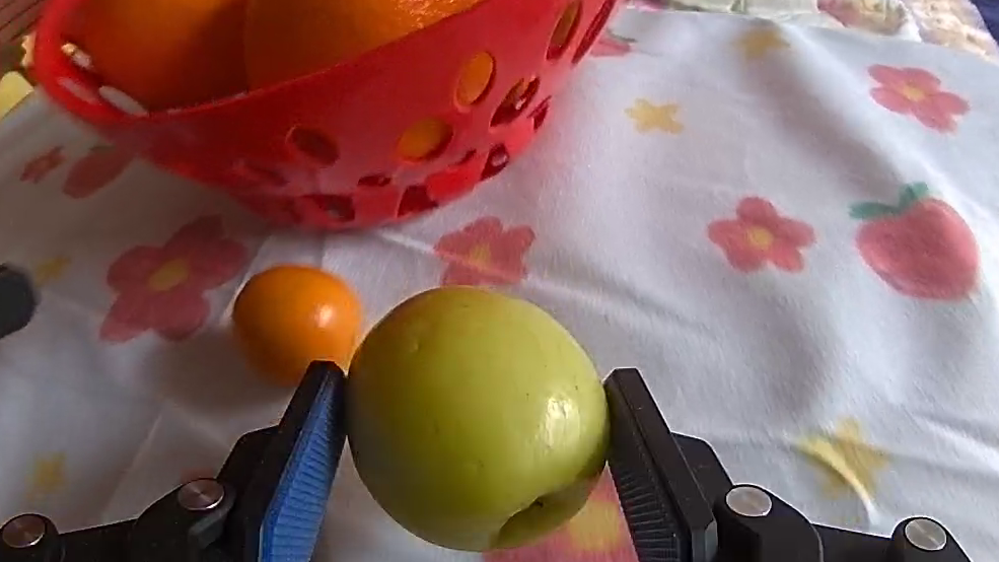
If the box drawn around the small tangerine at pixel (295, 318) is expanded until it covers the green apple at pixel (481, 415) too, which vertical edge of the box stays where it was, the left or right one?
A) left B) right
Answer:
A
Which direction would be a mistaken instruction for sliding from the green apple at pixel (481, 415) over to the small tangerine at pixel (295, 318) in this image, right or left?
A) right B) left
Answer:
A
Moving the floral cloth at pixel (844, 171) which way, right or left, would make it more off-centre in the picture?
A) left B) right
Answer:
B
